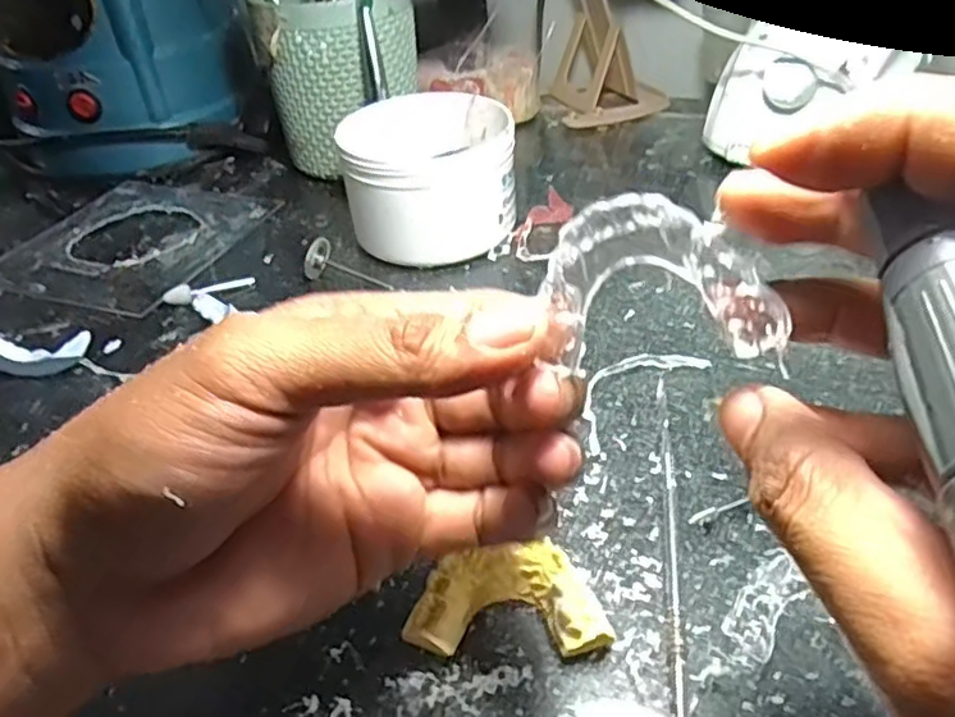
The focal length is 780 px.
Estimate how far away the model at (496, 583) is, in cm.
23.8
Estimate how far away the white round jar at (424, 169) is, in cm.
42.2
